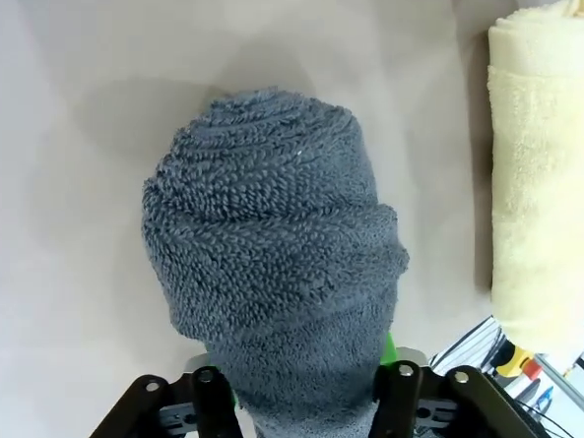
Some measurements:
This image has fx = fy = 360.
the spot at pixel x=455, y=244 distance from viewpoint (cm): 20.3
depth order the grey towel seen at x=271, y=244 vs the spot at pixel x=580, y=297 - farther: spot at pixel x=580, y=297
the spot at pixel x=142, y=20 z distance from camera (cm): 10.2
